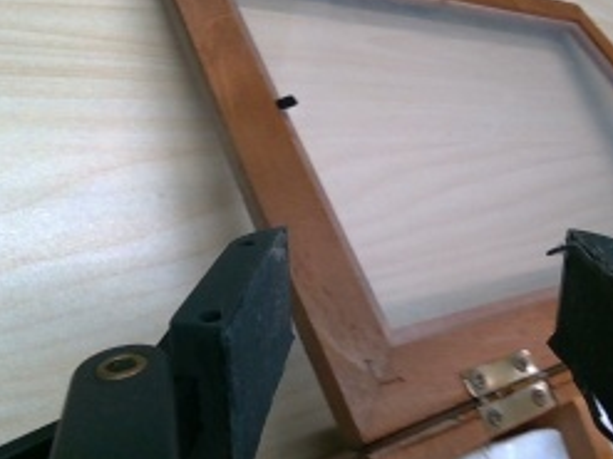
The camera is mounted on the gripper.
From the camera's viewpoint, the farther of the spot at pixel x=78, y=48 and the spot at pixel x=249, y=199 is the spot at pixel x=78, y=48.
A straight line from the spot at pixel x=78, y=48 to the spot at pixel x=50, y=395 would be 4.2 inches long.
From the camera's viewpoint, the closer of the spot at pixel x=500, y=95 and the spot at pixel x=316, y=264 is the spot at pixel x=316, y=264.
